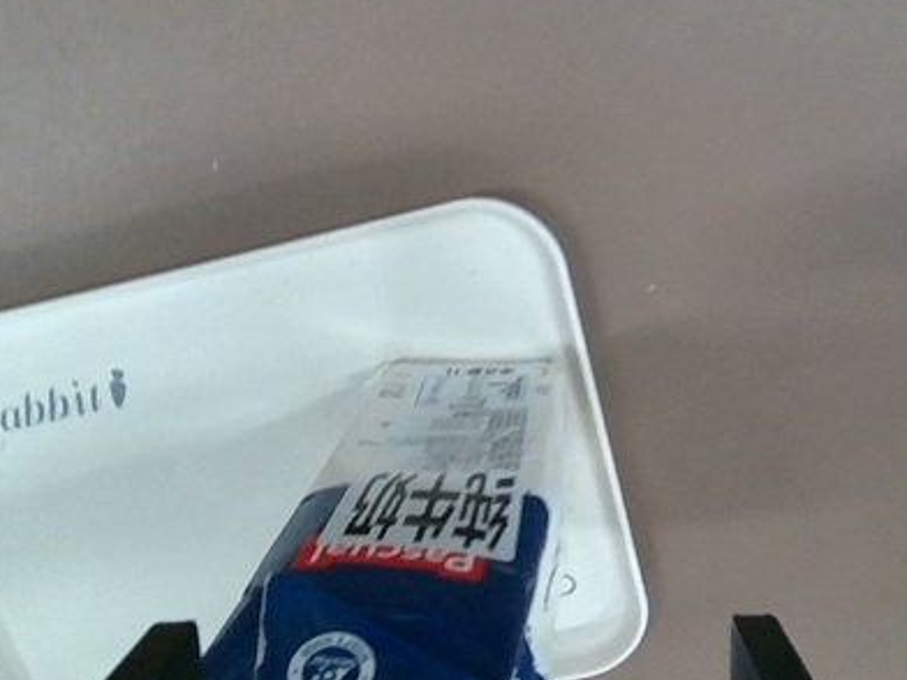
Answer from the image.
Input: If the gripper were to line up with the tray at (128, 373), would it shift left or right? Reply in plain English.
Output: To line up with the tray at (128, 373), the gripper must shift left.
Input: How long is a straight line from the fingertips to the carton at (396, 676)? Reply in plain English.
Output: The distance separating the carton at (396, 676) from the fingertips is 19 millimetres.
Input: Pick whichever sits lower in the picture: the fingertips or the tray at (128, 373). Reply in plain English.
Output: The fingertips are lower in the picture.
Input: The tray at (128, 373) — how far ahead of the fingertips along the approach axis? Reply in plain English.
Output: In the pointing direction, the distance still to close between the jaws and the tray at (128, 373) is 201 millimetres.
